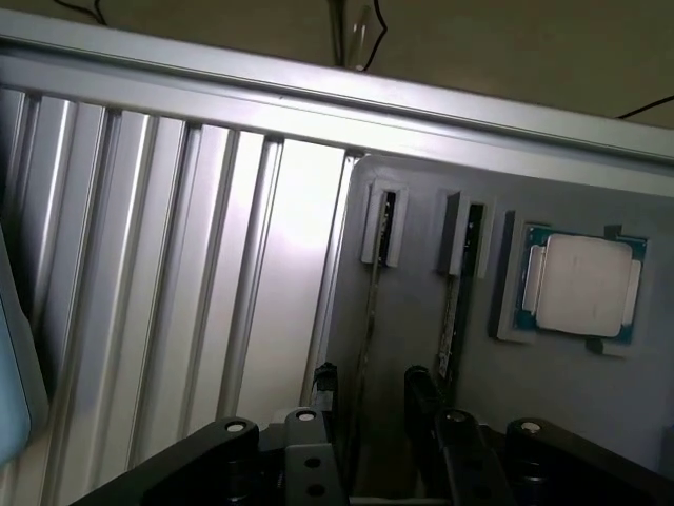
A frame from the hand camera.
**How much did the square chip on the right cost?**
I can't tell its price from a photo.

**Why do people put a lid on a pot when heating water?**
A lid keeps the heat in, so the water boils sooner.

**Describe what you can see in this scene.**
A black two-fingered gripper reaches in from the bottom over a grey panel with slots and a square silver chip with a green edge. To the left is a ridged silver metal surface, and a metal rail runs across the top. Part of a light blue and grey object shows at the left edge.

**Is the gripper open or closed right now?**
The gripper is open, with a gap between its two black fingers.

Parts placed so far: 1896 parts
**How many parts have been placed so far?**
1896 parts have been placed so far.

**Along the viewing direction, how far away is the spot at [82, 26]?**
19.5cm

